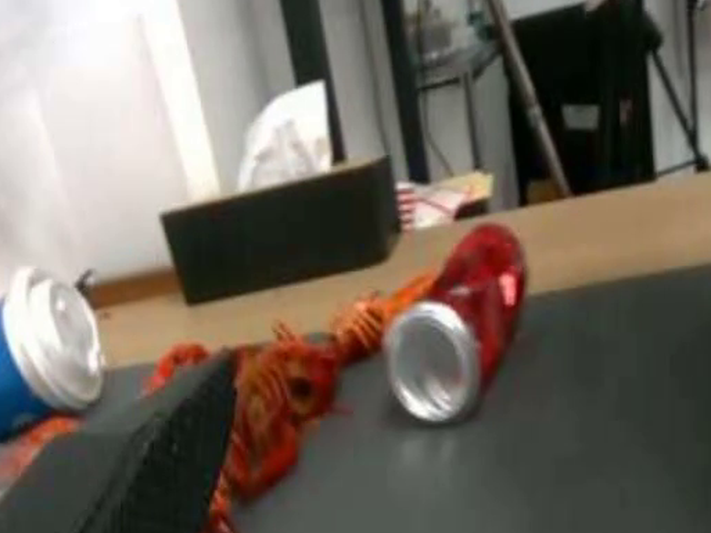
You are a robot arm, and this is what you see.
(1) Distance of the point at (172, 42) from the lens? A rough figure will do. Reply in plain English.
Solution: It's about 32 inches away.
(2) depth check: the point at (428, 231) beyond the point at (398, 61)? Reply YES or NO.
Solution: NO.
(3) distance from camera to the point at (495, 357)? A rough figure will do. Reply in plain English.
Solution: Maybe 16 inches.
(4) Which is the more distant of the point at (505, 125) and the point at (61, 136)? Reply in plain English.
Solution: The point at (505, 125) is the more distant one.
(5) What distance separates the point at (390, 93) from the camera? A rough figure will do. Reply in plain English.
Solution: The point at (390, 93) sits about 52 inches away.
